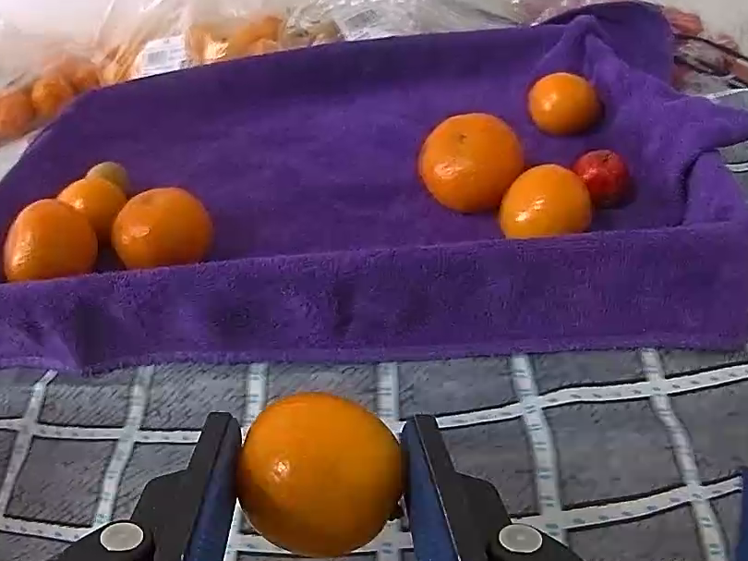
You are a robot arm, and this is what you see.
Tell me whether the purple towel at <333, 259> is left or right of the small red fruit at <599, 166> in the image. left
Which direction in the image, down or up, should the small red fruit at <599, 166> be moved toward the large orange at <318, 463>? down
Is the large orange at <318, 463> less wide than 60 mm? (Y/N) Y
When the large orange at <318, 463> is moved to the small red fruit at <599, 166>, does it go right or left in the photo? right
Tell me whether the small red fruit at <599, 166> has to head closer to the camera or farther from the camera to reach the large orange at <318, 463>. closer
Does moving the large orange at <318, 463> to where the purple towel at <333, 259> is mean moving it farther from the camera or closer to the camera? farther
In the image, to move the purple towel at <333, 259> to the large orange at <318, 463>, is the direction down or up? down
